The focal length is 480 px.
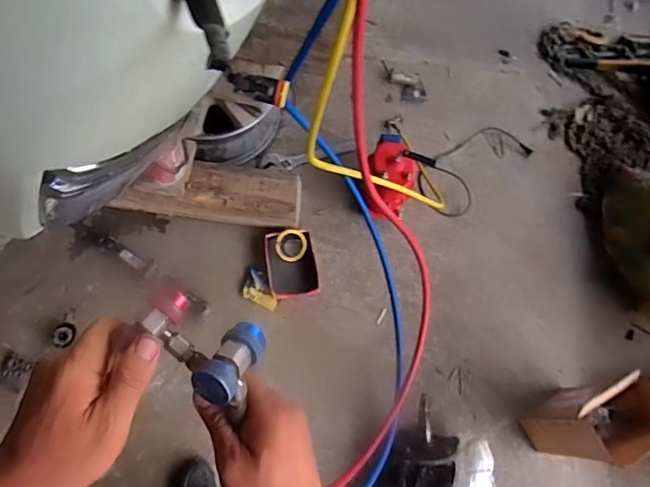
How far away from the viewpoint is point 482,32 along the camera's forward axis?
1.83 meters

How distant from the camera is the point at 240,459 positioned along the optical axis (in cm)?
33.1

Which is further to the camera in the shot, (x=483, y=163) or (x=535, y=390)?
(x=483, y=163)

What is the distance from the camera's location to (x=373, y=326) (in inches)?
55.80

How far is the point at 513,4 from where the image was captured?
1864 millimetres

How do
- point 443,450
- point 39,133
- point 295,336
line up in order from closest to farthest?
1. point 39,133
2. point 443,450
3. point 295,336

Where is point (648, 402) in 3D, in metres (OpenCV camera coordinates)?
(0.705, 0.349, 1.107)

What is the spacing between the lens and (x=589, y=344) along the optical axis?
1.45 metres

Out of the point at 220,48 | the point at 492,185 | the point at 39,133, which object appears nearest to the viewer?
the point at 220,48

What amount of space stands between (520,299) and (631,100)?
0.84m

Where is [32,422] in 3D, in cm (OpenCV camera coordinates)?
(-18.1, 11.1, 28.4)

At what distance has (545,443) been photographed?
4.132 feet

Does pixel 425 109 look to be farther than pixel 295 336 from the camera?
Yes

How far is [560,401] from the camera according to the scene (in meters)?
1.33

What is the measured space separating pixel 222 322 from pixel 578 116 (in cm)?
138.9

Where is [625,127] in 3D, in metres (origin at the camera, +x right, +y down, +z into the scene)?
(1.010, -0.391, 1.701)

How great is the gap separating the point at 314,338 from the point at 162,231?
57.2cm

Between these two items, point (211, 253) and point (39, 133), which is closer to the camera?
point (39, 133)

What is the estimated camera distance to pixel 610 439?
114.8 centimetres

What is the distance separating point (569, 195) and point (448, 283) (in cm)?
52.6

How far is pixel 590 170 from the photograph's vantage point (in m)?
1.66

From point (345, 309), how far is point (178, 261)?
52.8 cm

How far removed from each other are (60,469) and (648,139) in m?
1.92
